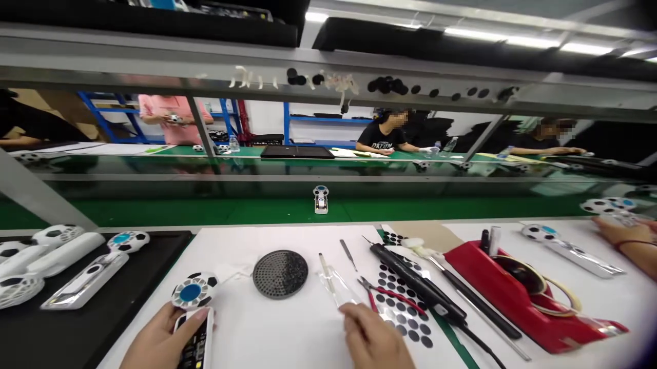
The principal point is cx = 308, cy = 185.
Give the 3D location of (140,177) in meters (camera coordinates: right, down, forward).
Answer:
(-1.369, -0.092, 1.310)

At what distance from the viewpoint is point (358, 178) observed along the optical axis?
4.314 ft

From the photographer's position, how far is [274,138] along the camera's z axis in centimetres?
296.9

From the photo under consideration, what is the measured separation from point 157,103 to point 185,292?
5.228ft

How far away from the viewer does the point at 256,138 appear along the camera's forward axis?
10.292 feet

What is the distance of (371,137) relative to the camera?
1.49m

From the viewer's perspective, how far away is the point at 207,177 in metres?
1.40

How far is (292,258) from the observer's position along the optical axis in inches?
14.96

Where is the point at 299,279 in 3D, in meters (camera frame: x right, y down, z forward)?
(-0.019, 0.259, 0.335)

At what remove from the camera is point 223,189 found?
4.797 ft

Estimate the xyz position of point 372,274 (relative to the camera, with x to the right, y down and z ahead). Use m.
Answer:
(0.145, 0.267, 0.364)

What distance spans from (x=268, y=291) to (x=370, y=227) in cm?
34.8

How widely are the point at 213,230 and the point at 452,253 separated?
64.9cm

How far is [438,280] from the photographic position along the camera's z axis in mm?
361

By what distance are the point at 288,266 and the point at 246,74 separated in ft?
1.61

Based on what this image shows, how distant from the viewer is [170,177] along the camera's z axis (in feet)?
4.43
